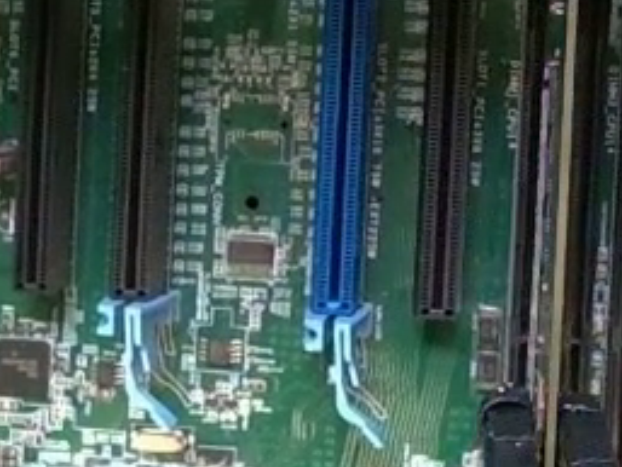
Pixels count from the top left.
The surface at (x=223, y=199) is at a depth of 203mm.
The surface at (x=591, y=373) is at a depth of 191mm.
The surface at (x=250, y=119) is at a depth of 200mm.
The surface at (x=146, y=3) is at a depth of 194mm.
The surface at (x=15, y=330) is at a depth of 214mm.
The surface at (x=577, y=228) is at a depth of 188mm.
